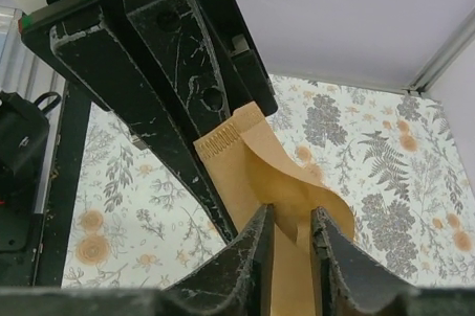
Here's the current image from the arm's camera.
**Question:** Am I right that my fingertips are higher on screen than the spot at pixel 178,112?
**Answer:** No.

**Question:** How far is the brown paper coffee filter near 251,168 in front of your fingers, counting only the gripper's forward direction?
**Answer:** Roughly 0.7 in.

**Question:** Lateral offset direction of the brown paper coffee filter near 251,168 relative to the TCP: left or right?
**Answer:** Left.

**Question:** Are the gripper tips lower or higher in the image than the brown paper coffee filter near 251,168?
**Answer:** Lower.

